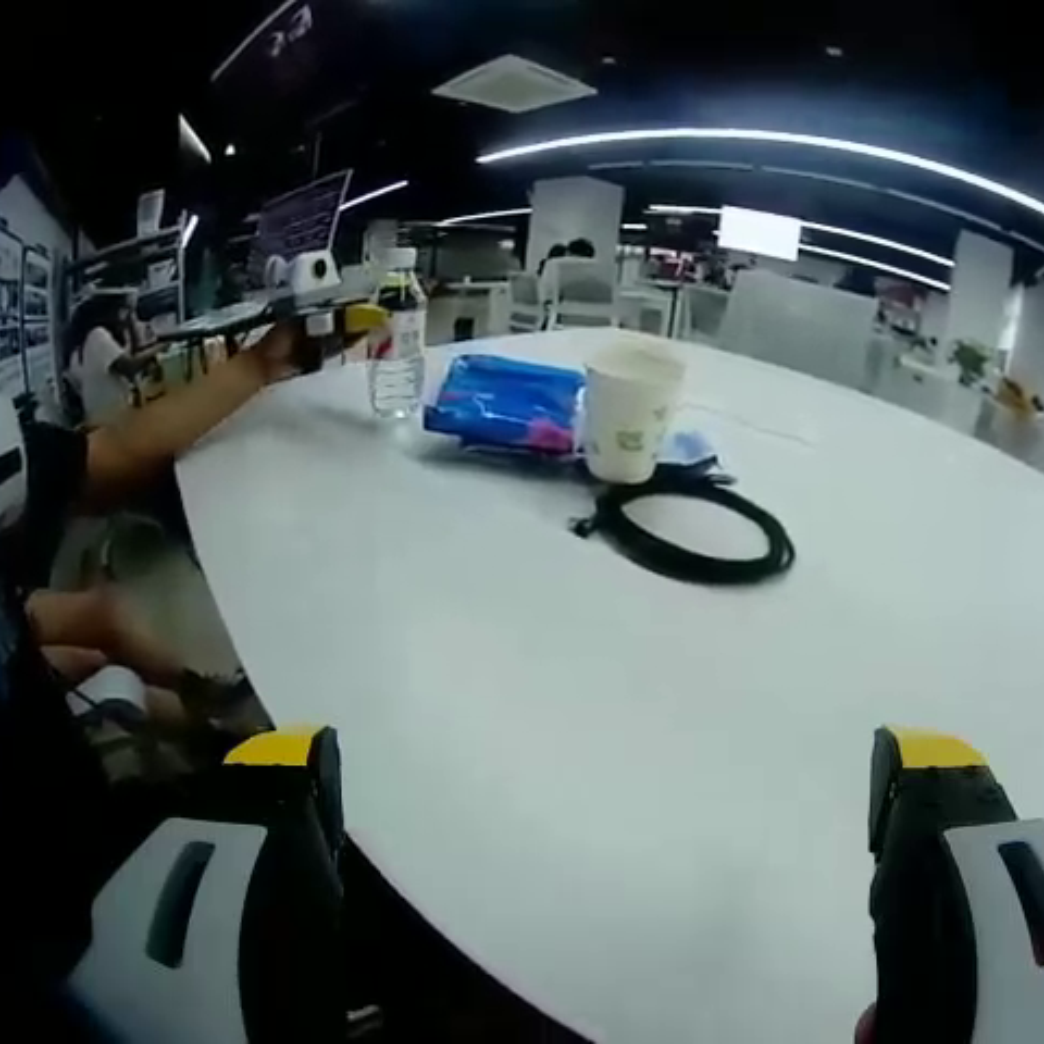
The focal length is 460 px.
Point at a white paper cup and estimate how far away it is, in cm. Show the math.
Pixel: (625, 451)
Edge pixels: (585, 407), (670, 416)
Size in the image = √((670 − 585)² + (416 − 407)²) = 85 px
Real size ≈ 5.8 cm
Distance = focal length × real size / size in the image = 460 × 5.8 / 85 = 31.4 cm
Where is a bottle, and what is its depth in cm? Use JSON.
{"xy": [396, 353], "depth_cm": 41.5}
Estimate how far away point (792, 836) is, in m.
0.138
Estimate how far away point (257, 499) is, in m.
0.305
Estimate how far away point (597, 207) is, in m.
3.996
